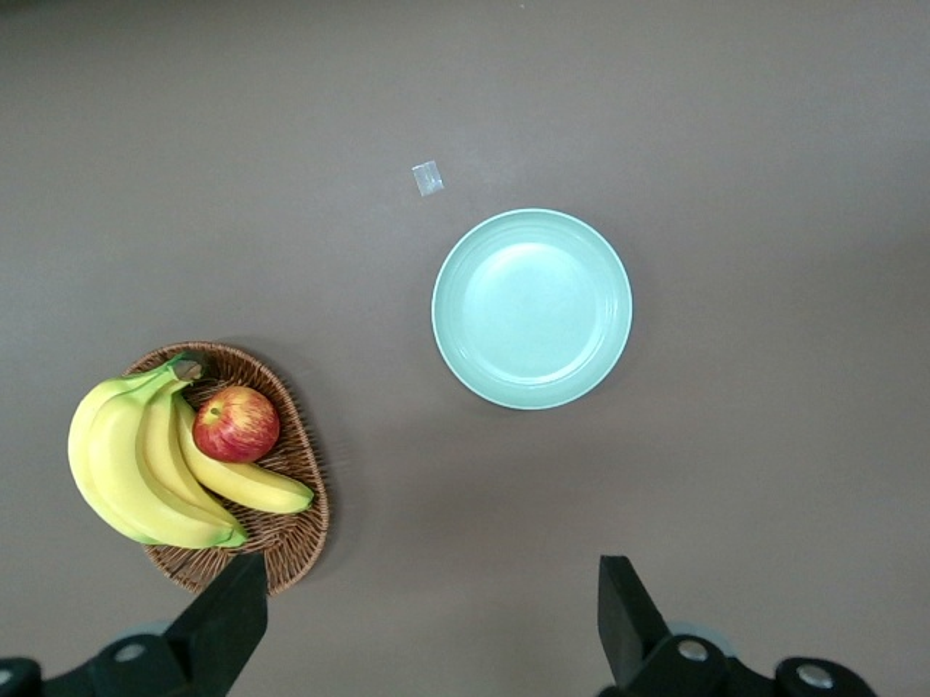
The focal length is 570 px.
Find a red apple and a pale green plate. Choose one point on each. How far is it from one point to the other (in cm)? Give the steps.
Red apple: pixel (234, 423), depth ≈ 52.5 cm
Pale green plate: pixel (532, 308), depth ≈ 57.4 cm
Difference across the image ≈ 30.5 cm
Depth difference = 57.4 − 52.5 = 4.9 cm
Distance = √(difference across the image² + depth difference²) = √(30.5² + 4.9²) = 30.9 cm
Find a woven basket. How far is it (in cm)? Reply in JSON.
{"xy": [298, 450], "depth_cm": 57.4}
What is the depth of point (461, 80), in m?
0.547
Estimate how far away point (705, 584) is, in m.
0.614
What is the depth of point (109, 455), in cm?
48.1
